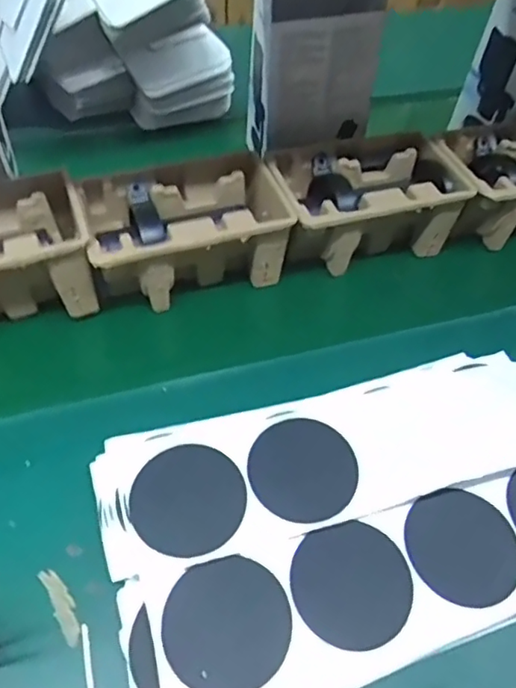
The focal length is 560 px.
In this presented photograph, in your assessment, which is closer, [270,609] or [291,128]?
[270,609]

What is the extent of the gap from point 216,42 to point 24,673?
86.3 centimetres

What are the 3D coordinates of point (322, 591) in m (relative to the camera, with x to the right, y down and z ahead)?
(0.050, 0.192, 0.443)

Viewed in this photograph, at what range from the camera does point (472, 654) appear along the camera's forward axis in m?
0.432

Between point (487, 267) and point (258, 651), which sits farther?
point (487, 267)

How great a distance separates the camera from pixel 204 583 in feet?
1.431

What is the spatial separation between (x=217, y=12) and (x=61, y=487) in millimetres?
1750

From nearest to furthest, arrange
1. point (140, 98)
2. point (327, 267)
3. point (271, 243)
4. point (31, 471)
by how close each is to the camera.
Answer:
point (31, 471), point (271, 243), point (327, 267), point (140, 98)

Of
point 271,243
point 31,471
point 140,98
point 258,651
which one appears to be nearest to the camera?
point 258,651

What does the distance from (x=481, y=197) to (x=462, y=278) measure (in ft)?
0.435

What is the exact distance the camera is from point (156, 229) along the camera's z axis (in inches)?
23.55

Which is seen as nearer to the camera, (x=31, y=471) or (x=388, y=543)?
(x=388, y=543)

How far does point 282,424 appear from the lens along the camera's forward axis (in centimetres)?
50.7

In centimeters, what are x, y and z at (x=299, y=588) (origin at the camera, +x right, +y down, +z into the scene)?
(3.2, 18.9, 44.2)

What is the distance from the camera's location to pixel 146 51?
86.4cm

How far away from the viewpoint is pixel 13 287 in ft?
1.996

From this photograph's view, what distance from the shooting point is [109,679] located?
0.429m

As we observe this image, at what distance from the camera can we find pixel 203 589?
1.423 feet

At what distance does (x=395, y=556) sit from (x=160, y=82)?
0.790 metres

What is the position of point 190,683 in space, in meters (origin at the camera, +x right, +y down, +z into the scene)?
(-0.047, 0.236, 0.401)

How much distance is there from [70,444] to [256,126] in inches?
20.42

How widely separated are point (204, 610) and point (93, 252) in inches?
13.71

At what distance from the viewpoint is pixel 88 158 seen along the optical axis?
32.68 inches
